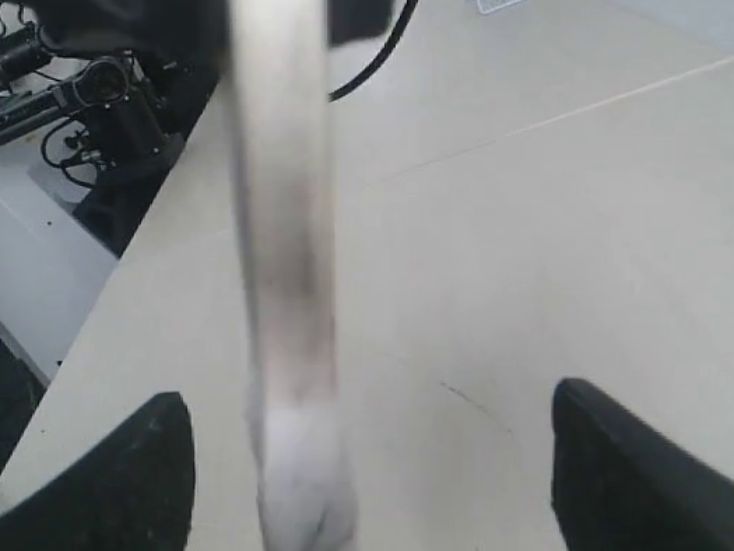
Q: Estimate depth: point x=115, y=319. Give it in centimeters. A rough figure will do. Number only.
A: 68
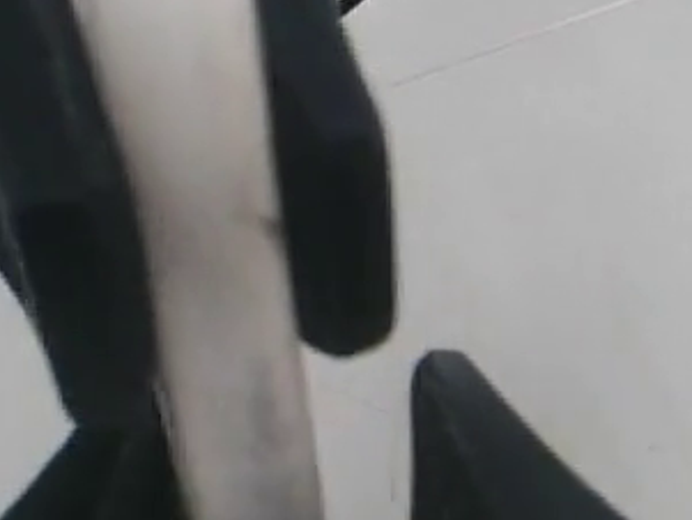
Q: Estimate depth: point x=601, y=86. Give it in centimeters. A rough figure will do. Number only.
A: 65
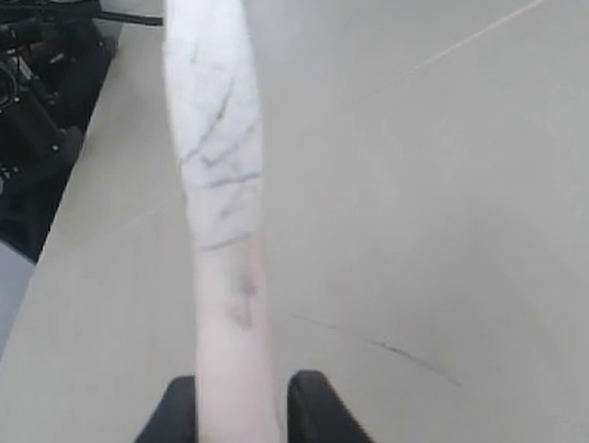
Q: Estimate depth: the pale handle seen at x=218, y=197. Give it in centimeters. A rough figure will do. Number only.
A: 10
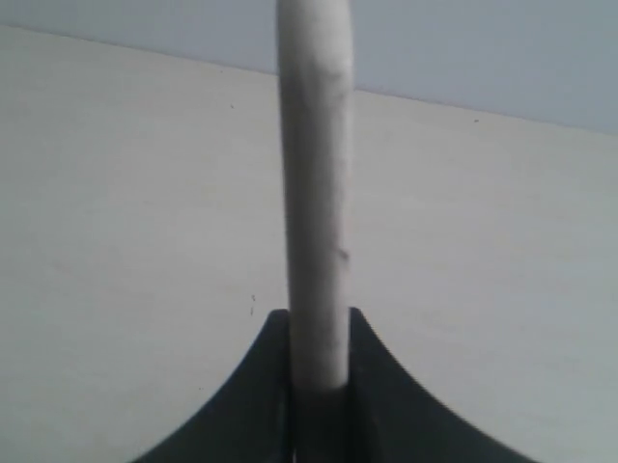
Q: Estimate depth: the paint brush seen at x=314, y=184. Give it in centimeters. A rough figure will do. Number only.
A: 7
